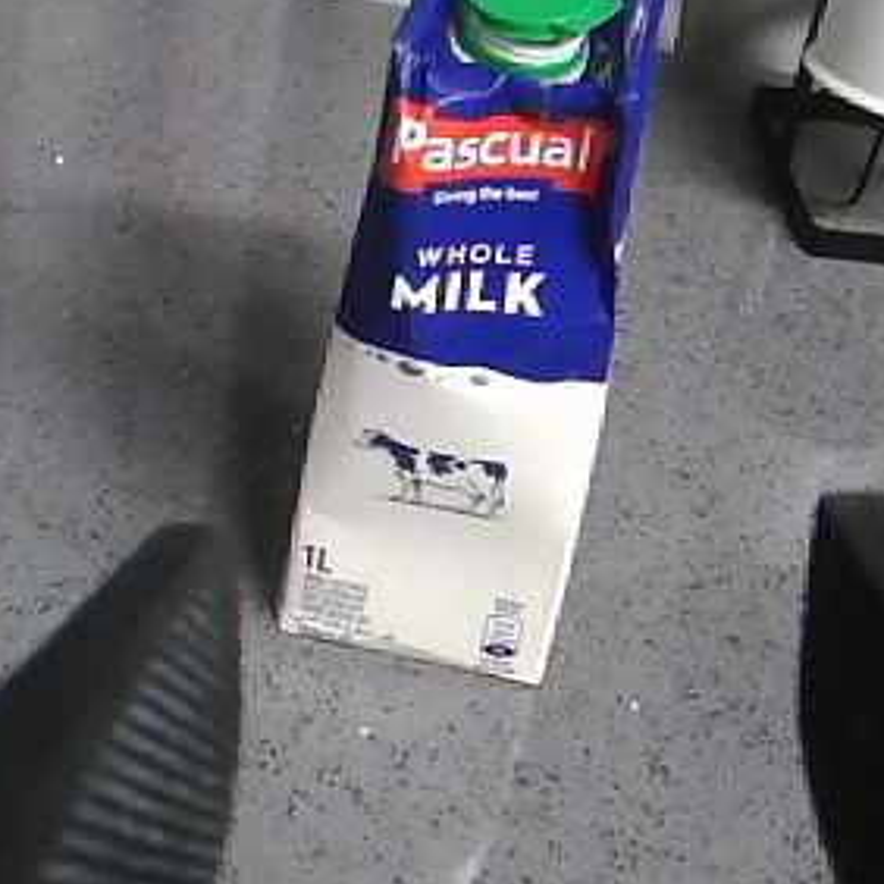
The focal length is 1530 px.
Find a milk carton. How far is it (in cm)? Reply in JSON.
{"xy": [471, 352], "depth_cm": 36.2}
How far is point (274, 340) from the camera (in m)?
0.533
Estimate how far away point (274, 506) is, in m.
0.466
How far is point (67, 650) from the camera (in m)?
0.095
